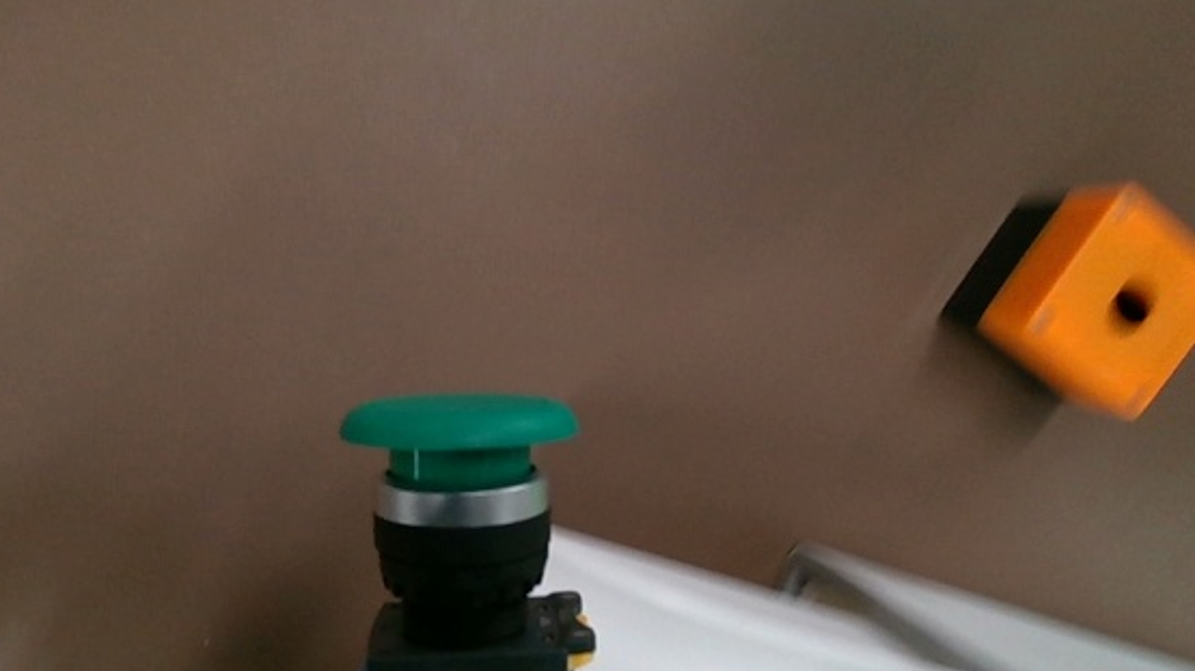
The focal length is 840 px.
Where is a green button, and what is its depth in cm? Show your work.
Location: (451, 441)
Endpoints: (354, 443), (544, 443)
Size in pixels = 544 − 354 = 190 px
True size ≈ 3.0 cm
Depth = focal length × true size / size in pixels = 840 × 3.0 / 190 = 13.3 cm
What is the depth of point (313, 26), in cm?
35.4
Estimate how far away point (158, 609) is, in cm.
39.6
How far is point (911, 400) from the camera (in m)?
0.429
